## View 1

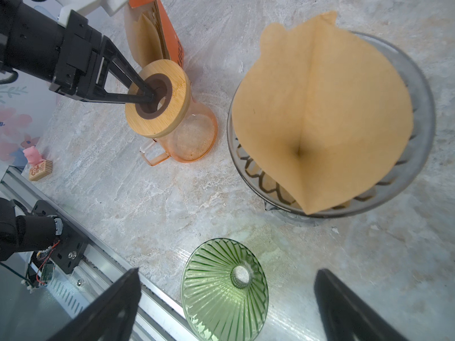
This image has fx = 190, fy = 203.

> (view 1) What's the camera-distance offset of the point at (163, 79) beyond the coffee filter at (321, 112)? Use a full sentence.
Depth-wise, the point at (163, 79) exceeds the coffee filter at (321, 112) by 0.106 m.
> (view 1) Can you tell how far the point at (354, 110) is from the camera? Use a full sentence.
The range from the camera to the point at (354, 110) is 0.121 m.
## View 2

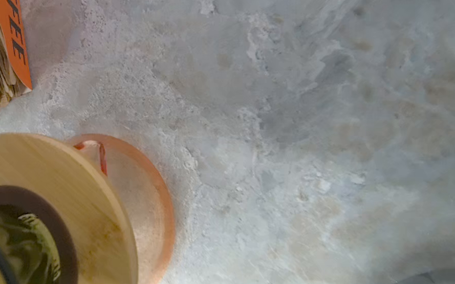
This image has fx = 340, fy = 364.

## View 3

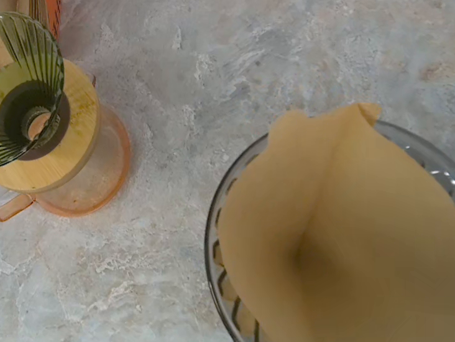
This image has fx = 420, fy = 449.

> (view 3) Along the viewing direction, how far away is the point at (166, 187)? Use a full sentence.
The point at (166, 187) sits 0.371 m from the camera.
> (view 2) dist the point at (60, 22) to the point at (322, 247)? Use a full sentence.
The distance separating the point at (60, 22) and the point at (322, 247) is roughly 0.211 m.
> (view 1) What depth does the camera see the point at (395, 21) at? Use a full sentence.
Looking through the camera, the point at (395, 21) is about 0.281 m away.
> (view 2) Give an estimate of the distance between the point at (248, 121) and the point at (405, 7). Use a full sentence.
A string stretched from the point at (248, 121) to the point at (405, 7) would measure 0.094 m.
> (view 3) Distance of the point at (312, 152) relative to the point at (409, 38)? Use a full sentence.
The point at (409, 38) and the point at (312, 152) sit about 0.254 m from each other.
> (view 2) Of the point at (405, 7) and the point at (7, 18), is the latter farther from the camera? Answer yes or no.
no
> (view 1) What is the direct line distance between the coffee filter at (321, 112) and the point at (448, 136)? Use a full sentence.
Between the coffee filter at (321, 112) and the point at (448, 136), the distance is 0.213 m.
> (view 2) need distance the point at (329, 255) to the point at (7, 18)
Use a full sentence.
The Euclidean distance from the point at (329, 255) to the point at (7, 18) measures 0.231 m.
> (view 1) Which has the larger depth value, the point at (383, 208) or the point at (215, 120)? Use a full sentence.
Of the pair the point at (383, 208) and the point at (215, 120), the one farther out is the point at (215, 120).
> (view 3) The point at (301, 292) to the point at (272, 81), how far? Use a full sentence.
A straight line from the point at (301, 292) to the point at (272, 81) would be 0.212 m long.
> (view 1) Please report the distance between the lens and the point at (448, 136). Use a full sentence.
From the lens, the point at (448, 136) is about 0.228 m away.
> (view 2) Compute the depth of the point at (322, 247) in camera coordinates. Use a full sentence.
By my estimate, the point at (322, 247) is 0.219 m from the camera.
